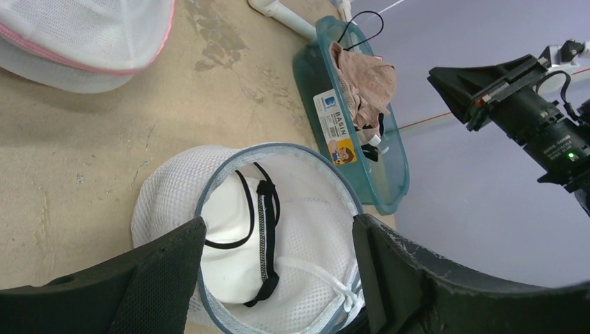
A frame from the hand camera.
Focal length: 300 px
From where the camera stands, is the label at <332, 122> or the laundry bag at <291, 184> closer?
The laundry bag
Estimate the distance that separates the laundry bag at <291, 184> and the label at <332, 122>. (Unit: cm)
Roughly 22.5cm
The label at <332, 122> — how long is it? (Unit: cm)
Roughly 12.3cm
